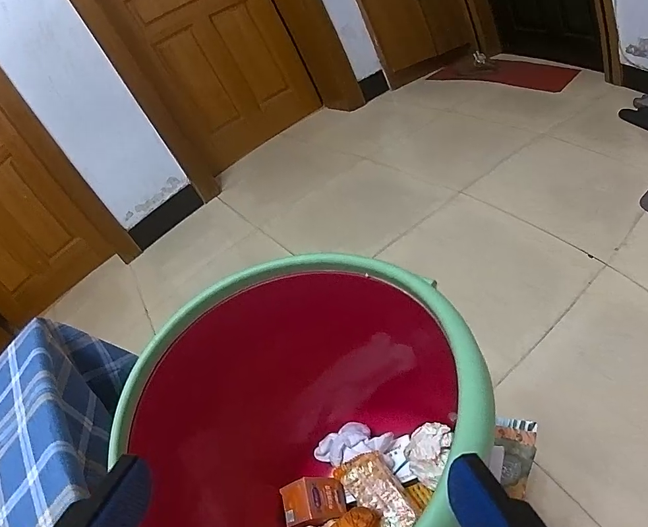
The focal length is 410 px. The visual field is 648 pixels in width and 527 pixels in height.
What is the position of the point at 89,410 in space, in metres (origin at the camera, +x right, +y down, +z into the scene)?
(-0.258, 0.151, 0.369)

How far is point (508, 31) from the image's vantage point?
201.1cm

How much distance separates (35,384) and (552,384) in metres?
0.795

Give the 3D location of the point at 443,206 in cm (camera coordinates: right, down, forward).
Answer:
(35.4, -17.8, 116.6)

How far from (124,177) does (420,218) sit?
3.954 feet

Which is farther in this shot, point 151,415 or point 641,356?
point 641,356

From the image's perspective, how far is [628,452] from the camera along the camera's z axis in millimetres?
495

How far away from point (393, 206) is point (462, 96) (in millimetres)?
919

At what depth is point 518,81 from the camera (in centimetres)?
173.4

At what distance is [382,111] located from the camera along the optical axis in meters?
1.879

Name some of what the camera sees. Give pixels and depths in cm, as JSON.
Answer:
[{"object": "small orange box", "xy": [312, 501], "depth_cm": 33.8}]

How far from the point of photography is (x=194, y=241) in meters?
1.572

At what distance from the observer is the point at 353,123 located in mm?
1881

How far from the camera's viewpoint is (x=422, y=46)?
2039 mm

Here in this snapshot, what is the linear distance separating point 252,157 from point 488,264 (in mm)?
1399

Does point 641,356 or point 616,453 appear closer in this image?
point 616,453

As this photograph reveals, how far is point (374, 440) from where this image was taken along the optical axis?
37.2 centimetres

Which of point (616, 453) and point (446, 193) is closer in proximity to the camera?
point (616, 453)
